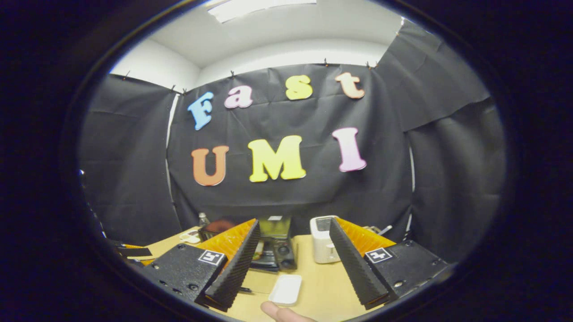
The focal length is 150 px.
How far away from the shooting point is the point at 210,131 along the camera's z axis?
99.0 cm

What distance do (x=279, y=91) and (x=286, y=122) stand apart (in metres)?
0.292

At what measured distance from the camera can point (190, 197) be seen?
86.4 centimetres

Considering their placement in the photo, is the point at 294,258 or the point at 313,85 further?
the point at 313,85

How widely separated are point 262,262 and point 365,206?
2.293 ft

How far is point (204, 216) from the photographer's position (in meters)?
0.563

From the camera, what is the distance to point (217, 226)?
47.3 centimetres

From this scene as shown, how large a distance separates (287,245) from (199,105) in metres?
1.352

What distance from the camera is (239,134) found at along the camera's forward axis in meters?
0.962

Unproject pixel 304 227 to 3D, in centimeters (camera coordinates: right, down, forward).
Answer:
(10.4, 45.1, 82.5)

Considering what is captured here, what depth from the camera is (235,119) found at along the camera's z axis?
3.215ft

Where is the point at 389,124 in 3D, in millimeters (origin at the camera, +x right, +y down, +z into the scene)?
(700, -311, 778)

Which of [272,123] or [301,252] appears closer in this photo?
[301,252]

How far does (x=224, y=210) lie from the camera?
2.864 ft

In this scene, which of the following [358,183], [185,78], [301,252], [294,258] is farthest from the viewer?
[185,78]

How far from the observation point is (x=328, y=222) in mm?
563

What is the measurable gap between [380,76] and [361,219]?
4.110 feet

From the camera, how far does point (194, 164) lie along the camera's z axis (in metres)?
0.920

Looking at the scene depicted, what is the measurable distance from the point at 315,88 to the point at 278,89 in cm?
27.1

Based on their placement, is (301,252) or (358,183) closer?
(301,252)

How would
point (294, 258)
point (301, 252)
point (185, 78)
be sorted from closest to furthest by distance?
point (294, 258), point (301, 252), point (185, 78)

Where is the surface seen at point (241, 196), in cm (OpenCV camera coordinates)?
(-30.7, 24.2, 89.8)

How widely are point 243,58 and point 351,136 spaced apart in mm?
1427
